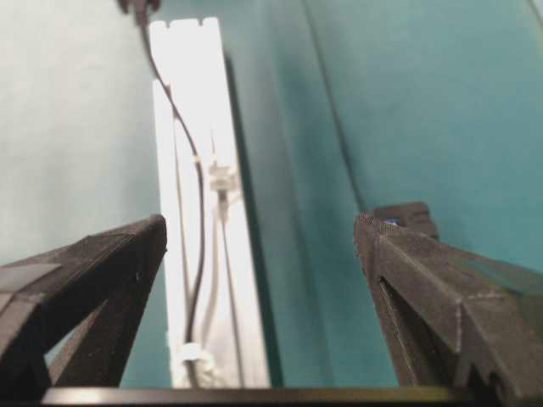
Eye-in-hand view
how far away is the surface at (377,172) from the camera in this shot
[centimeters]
The surface at (377,172) is at a depth of 36.9 cm.

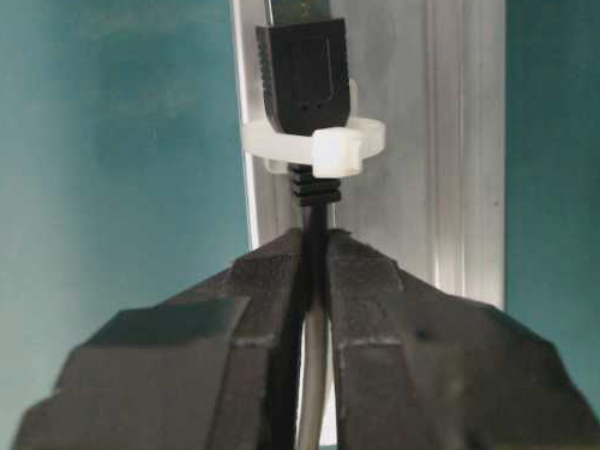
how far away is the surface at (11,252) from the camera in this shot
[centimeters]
The surface at (11,252) is at a depth of 19.8 cm.

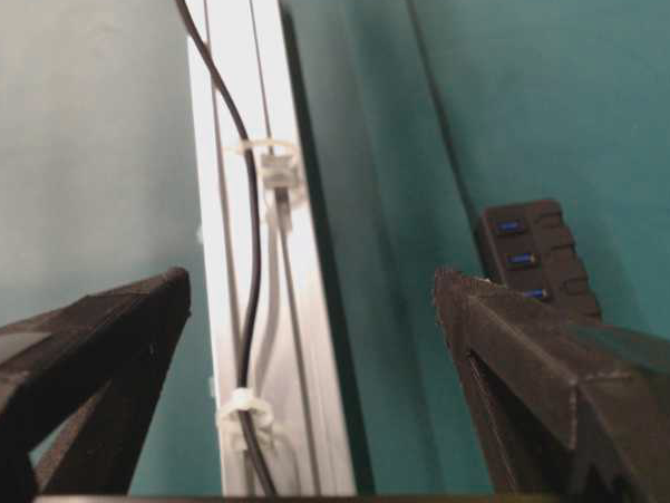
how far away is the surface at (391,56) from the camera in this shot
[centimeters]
The surface at (391,56) is at a depth of 38.0 cm.

